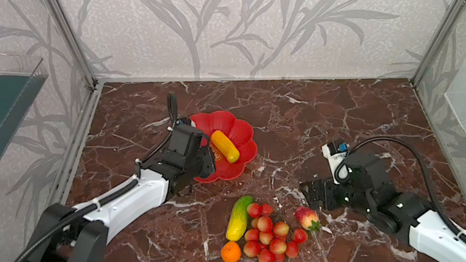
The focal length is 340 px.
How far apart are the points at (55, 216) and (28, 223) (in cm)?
58.6
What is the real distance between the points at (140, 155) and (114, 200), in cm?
53.0
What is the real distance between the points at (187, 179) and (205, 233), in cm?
26.2
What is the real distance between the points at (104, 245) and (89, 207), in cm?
6.1
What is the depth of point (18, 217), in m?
0.884
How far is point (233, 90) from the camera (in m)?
1.218
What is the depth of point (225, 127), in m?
1.076
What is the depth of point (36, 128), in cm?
95.9
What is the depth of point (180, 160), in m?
0.701
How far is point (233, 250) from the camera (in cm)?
82.0
